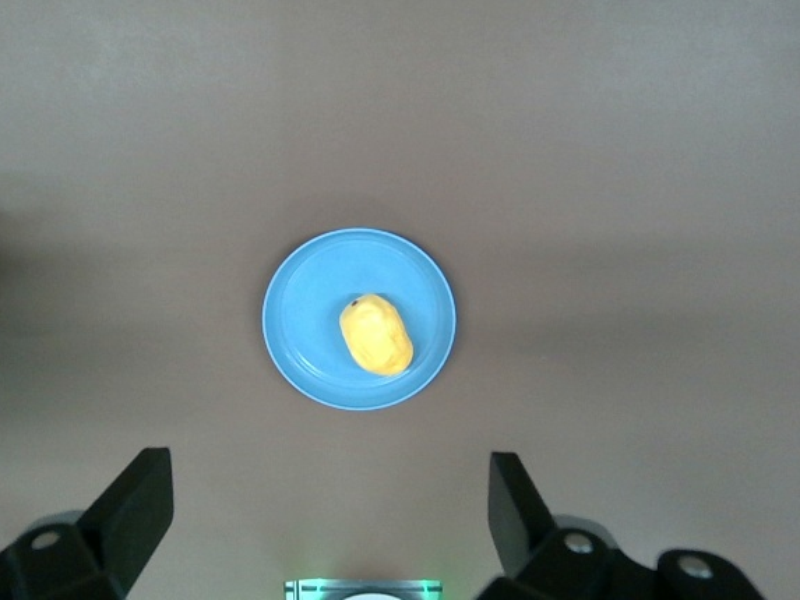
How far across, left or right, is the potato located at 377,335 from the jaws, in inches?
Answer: Right: 0.8 inches.
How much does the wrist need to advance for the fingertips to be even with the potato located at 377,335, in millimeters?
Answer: About 362 millimeters.
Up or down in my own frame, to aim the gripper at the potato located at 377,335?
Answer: Down.
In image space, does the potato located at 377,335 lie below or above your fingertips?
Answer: Above.
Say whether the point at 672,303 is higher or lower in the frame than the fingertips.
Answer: Higher.
